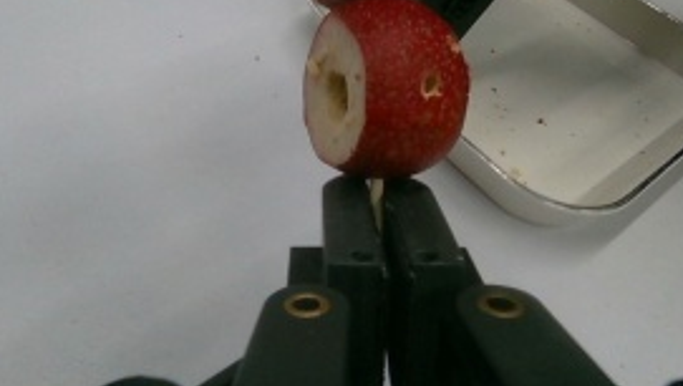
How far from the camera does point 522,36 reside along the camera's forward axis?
9.95 inches

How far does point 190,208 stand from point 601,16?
0.223m

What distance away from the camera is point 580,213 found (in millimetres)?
170

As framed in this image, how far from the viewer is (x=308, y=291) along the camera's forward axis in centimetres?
7.3

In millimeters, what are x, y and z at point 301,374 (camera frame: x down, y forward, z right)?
(19, 58, -4)

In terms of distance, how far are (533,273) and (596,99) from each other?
98 millimetres

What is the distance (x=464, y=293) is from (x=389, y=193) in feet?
0.073

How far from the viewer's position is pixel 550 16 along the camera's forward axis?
0.882 feet

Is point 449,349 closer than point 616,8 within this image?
Yes

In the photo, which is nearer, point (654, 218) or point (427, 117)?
point (427, 117)

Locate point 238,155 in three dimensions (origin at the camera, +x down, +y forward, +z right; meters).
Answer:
(-0.013, 0.183, -0.035)

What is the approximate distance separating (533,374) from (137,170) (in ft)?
0.476

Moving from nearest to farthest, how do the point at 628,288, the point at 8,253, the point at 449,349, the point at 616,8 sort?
the point at 449,349, the point at 8,253, the point at 628,288, the point at 616,8

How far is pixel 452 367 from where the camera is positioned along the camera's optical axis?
7.0 centimetres

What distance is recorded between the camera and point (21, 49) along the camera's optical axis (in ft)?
0.643

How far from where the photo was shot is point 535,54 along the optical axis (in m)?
0.246

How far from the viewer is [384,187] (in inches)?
3.53

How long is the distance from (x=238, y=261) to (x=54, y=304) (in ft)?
0.164

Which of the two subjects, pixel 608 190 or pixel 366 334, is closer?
pixel 366 334

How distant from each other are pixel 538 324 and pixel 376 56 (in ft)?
0.129

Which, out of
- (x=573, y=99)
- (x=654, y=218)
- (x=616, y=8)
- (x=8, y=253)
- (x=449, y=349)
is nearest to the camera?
(x=449, y=349)

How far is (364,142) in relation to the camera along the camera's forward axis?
0.080 m

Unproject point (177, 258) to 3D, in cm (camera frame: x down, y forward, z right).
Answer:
(1.9, 15.6, -4.7)
